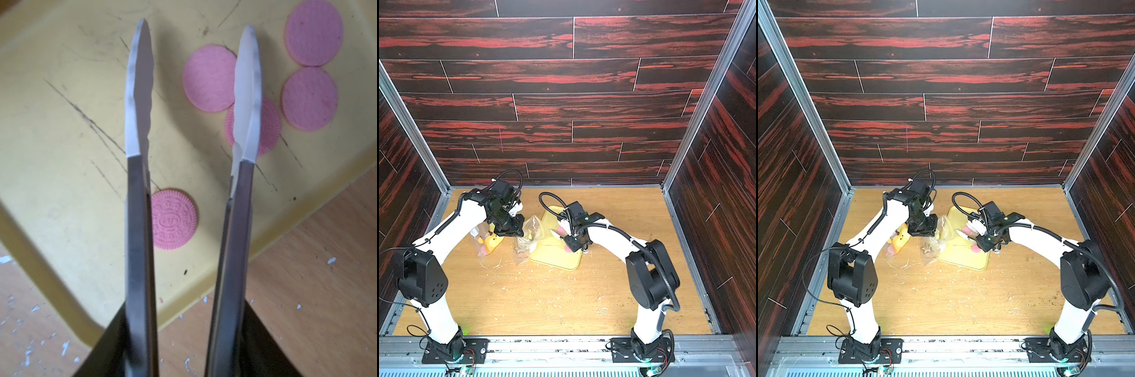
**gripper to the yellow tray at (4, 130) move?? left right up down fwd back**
The hand-frame displacement from the fingertips to the yellow tray at (4, 130) is 12.3 centimetres left, 5.5 centimetres up and 8.4 centimetres forward.

